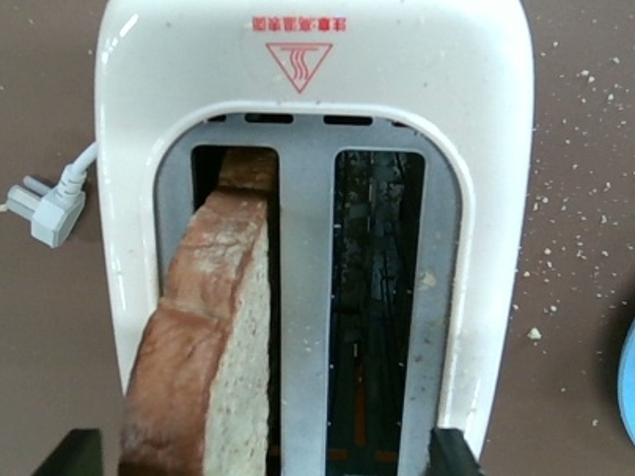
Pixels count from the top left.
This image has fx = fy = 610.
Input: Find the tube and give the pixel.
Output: I don't see the tube anywhere in the frame.
Input: depth of the surface at (448, 357)
Report lengths in cm.
Output: The camera is separated from the surface at (448, 357) by 19.2 centimetres.
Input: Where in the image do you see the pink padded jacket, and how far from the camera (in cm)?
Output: I can't answer that: there isn't a pink padded jacket in the photo.
Input: How much more remote from the camera is the surface at (286, 200) than the white toaster @ (316, 5), in cm?
Output: Seen from the camera, the surface at (286, 200) lies further off than the white toaster @ (316, 5) by about 2.8 centimetres.
Input: What's the length of the vector from the surface at (219, 453) to the surface at (400, 285), in cm?
Output: distance from the surface at (219, 453) to the surface at (400, 285) is roughly 8.1 centimetres
